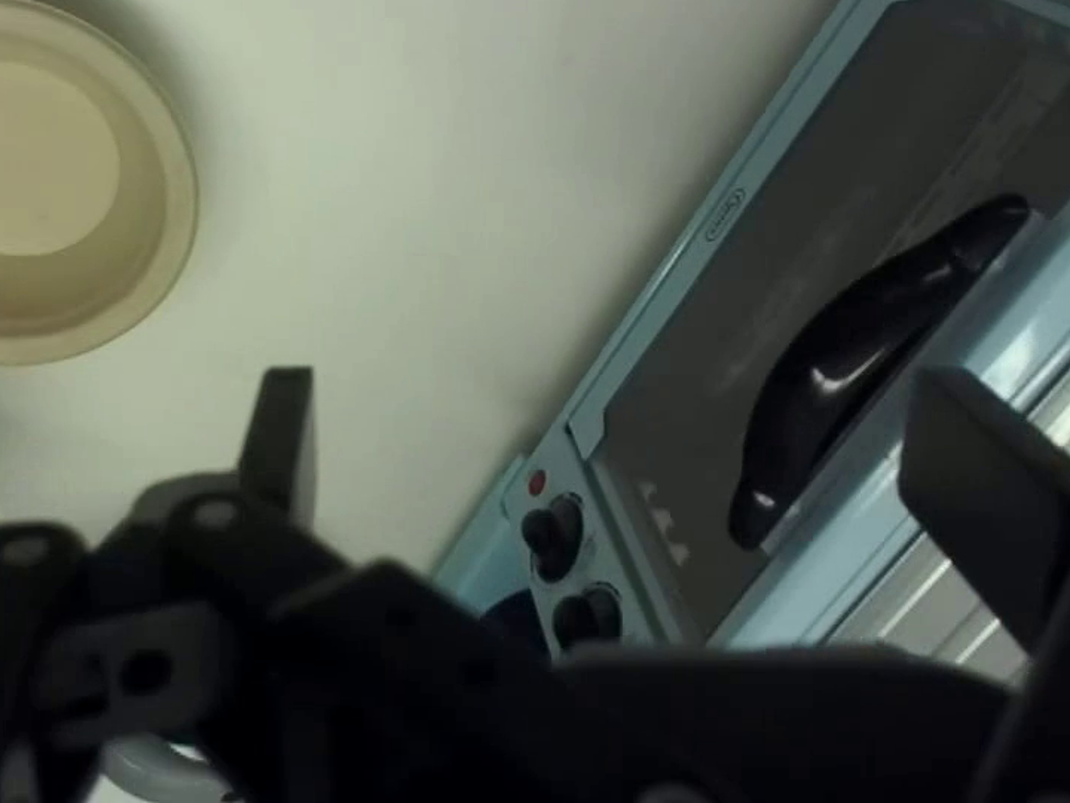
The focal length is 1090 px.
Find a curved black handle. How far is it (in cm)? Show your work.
Pixel: (844, 365)
Edges: (734, 494), (968, 210)
Apparent size = √((968 − 734)² + (494 − 210)²) = 368 px
Physical size ≈ 11.2 cm
Depth = focal length × physical size / apparent size = 1090 × 11.2 / 368 = 33.2 cm
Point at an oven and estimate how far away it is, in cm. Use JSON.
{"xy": [696, 232], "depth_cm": 47.4}
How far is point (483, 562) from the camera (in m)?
0.552
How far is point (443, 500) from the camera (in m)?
0.573
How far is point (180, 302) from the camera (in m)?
0.504
